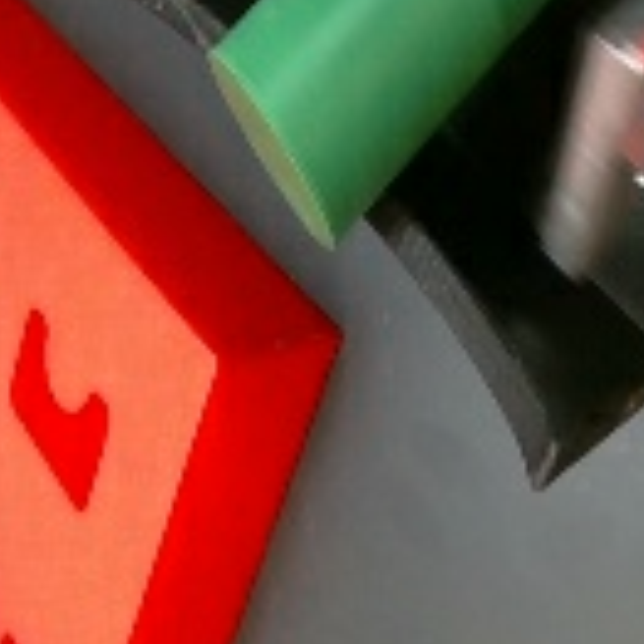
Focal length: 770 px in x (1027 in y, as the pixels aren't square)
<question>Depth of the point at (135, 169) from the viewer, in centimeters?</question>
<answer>23.7 cm</answer>
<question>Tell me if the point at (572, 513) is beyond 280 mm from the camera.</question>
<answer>no</answer>
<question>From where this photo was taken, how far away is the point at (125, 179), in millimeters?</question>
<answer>229 mm</answer>
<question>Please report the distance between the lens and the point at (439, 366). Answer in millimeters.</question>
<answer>202 mm</answer>
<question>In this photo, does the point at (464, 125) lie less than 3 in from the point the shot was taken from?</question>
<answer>no</answer>
